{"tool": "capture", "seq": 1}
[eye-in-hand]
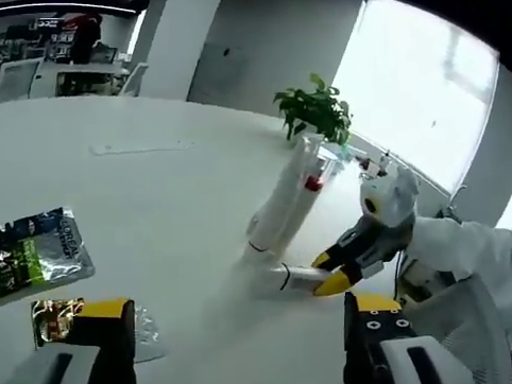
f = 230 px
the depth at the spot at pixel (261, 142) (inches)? 34.2
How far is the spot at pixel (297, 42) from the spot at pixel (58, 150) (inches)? 116.9
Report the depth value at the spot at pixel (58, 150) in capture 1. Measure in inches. 12.9
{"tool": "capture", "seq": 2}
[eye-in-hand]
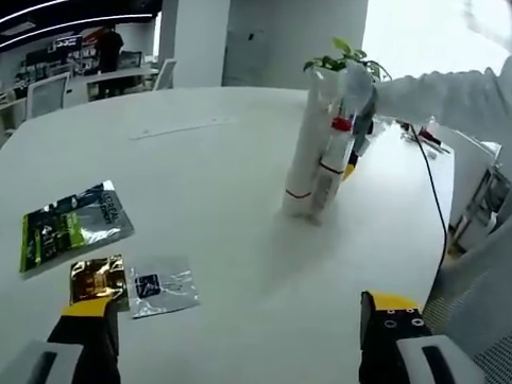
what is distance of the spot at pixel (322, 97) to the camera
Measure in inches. 8.4
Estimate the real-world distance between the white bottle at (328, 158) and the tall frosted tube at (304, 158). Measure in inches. 1.1
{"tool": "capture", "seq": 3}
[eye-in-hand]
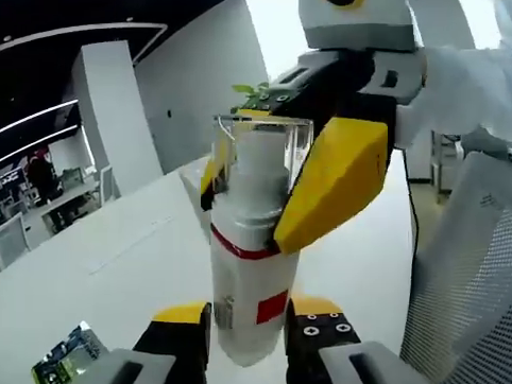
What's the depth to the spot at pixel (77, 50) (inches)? 79.2
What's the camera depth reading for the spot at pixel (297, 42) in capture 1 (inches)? 95.8
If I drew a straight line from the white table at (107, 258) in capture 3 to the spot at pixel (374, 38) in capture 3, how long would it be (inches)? 24.1
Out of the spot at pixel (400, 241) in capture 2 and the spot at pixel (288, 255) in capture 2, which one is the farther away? spot at pixel (400, 241) in capture 2
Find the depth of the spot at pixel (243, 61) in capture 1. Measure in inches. 116.2
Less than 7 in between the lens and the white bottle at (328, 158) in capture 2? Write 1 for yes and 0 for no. 0
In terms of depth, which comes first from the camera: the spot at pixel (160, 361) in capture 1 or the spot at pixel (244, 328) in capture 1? spot at pixel (160, 361) in capture 1
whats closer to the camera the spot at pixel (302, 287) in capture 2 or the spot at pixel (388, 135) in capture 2 spot at pixel (302, 287) in capture 2
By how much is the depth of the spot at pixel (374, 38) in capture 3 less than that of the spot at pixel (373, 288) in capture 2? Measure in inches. 4.7
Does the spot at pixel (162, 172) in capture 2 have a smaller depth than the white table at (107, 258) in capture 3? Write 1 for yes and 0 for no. 1
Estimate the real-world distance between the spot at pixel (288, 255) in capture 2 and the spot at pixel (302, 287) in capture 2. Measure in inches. 1.7
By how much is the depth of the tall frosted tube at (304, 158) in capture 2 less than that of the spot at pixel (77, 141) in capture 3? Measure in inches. 135.7
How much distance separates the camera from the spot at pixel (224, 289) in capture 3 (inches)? 3.2
